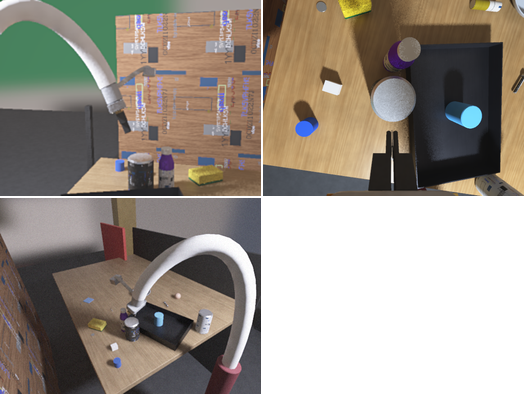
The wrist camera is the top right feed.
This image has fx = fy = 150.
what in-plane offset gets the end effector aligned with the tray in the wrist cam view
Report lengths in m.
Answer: I'd say 0.139 m to the right and 0.150 m down.
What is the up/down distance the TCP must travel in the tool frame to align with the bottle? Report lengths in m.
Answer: Jog 0.076 m up.
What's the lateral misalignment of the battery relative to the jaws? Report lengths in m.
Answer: 0.219 m to the right.
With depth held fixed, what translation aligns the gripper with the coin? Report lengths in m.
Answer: Go 0.139 m to the left and 0.139 m up.
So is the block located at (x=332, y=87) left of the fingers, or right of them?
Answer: left
